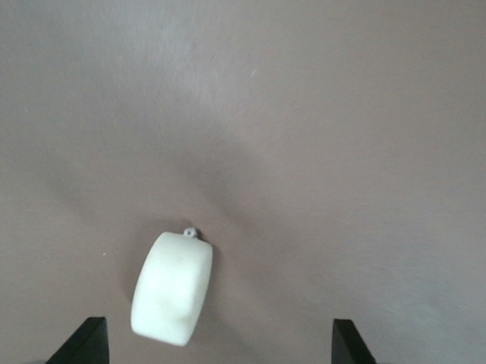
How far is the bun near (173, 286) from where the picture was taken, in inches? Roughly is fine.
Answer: 8 inches
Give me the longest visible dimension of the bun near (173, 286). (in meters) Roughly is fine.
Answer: 0.07 meters
